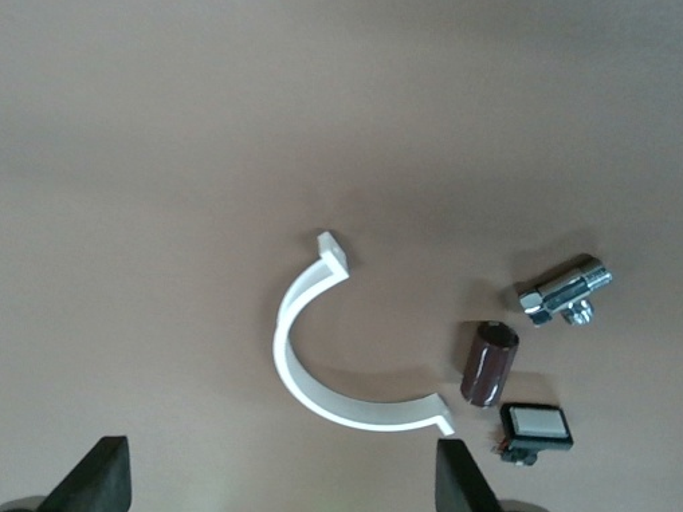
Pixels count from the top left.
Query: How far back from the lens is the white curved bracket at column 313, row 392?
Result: about 0.406 metres
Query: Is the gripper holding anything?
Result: No, it's empty.
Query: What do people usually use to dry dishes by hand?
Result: A dish towel
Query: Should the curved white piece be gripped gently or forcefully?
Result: Gently
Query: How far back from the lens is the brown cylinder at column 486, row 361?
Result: about 0.372 metres
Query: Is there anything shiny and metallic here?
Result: Yes, there is a shiny metal fitting on the right.
